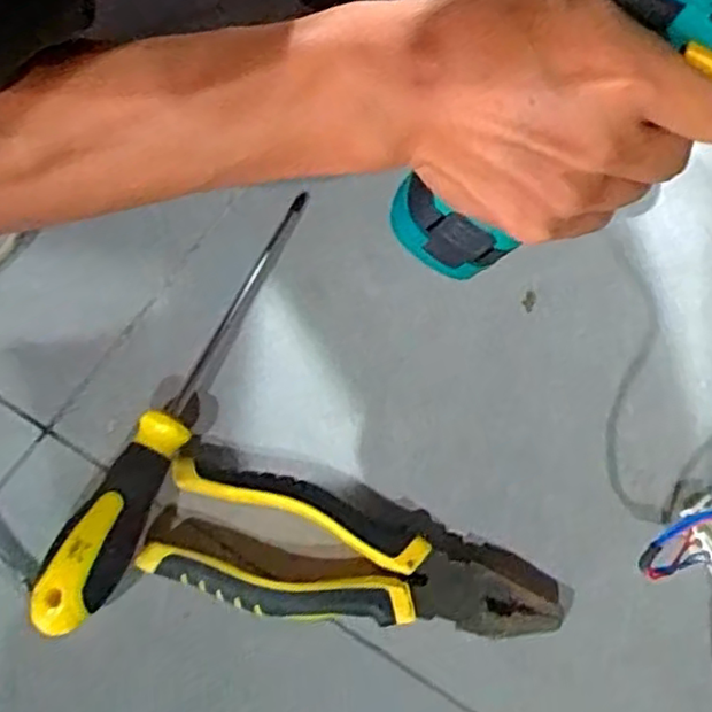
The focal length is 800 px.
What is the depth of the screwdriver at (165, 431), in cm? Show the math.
Edge pixels: (306, 201), (29, 620)
True size parallel to the image plane ≈ 25.5 cm
Size in the image = √((306 - 29)² + (620 - 201)²) = 502 px
Depth = focal length · true size / size in the image = 800 · 25.5 / 502 = 40.6 cm
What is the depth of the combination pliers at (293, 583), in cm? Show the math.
Edge pixels: (163, 509), (564, 620)
True size parallel to the image plane ≈ 19.4 cm
Size in the image = √((564 - 163)² + (620 - 509)²) = 416 px
Depth = focal length · true size / size in the image = 800 · 19.4 / 416 = 37.3 cm
